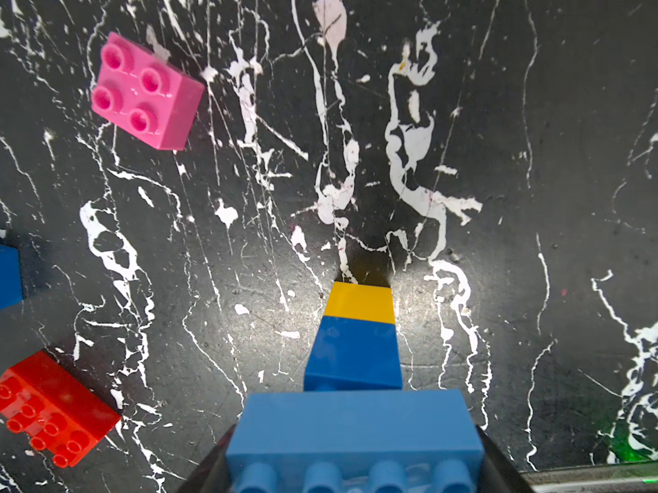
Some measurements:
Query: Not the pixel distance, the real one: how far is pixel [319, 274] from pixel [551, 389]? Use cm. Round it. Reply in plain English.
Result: The real-world distance between pixel [319, 274] and pixel [551, 389] is approximately 15 cm.
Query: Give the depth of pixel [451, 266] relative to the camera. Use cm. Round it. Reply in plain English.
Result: The range from the camera to pixel [451, 266] is 16 cm.
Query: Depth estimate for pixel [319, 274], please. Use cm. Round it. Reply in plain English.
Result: Relative to the camera, pixel [319, 274] sits at a depth of 17 cm.
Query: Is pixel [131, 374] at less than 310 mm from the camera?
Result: yes
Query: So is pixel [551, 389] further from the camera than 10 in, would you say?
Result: no
